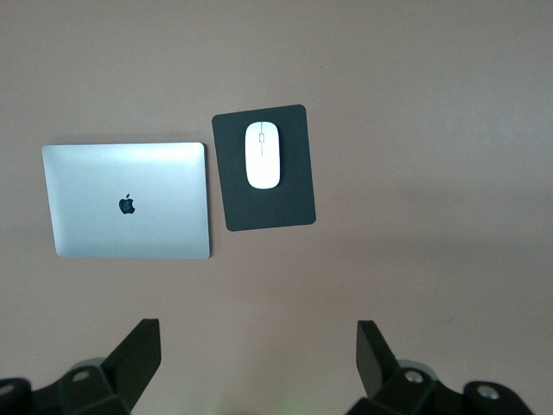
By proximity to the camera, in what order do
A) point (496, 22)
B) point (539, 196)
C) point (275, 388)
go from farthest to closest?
point (275, 388) > point (539, 196) > point (496, 22)

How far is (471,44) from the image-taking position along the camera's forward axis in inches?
21.19

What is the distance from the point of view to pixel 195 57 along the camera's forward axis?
0.571 metres

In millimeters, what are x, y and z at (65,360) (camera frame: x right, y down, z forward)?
(-448, 312, 695)

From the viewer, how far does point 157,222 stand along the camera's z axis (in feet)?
2.028

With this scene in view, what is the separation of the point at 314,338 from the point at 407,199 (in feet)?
1.034

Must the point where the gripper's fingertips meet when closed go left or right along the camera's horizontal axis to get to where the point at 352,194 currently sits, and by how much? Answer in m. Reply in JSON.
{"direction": "right", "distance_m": 0.139}

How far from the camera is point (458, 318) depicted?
0.620 metres

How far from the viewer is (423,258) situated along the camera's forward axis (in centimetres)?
60.5

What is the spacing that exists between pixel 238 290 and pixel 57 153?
0.421 metres

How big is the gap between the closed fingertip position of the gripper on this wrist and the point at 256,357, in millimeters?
550

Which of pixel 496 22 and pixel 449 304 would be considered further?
pixel 449 304

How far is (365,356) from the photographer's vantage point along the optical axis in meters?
0.140

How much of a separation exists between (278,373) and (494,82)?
2.148 ft

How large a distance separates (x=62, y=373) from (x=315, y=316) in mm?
549

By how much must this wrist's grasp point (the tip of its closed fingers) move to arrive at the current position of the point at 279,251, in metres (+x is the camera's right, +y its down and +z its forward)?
(0.011, 0.012, 0.457)

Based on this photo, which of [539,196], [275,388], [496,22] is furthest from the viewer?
[275,388]

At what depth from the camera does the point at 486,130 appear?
559 mm

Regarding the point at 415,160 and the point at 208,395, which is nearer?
the point at 415,160

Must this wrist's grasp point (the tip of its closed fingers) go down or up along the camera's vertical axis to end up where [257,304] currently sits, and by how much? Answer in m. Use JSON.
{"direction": "down", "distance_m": 0.117}

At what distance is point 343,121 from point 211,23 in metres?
0.277

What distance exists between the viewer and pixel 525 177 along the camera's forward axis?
1.864 feet

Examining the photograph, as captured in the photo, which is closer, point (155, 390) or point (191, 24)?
point (191, 24)

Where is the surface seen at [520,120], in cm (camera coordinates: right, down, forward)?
(40.2, -15.1, 55.3)

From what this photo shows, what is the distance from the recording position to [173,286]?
0.648m

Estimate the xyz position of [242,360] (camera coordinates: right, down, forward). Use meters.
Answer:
(-0.074, 0.299, 0.666)

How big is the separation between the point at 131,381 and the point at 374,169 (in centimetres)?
52.7
